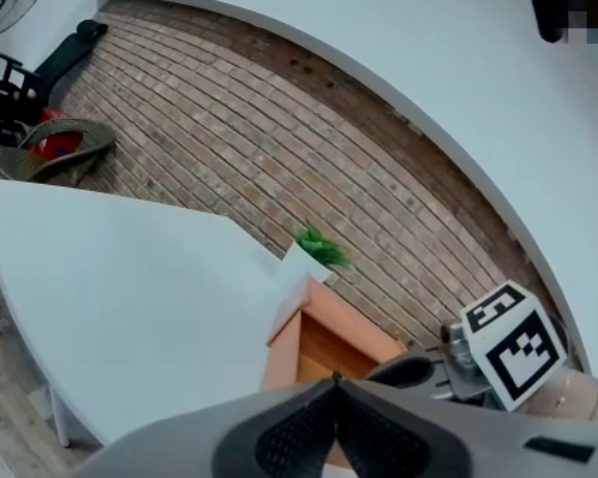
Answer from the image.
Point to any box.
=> (314, 352)
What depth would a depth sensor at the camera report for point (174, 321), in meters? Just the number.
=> 0.19
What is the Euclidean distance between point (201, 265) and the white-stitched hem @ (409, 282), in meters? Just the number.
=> Not visible.
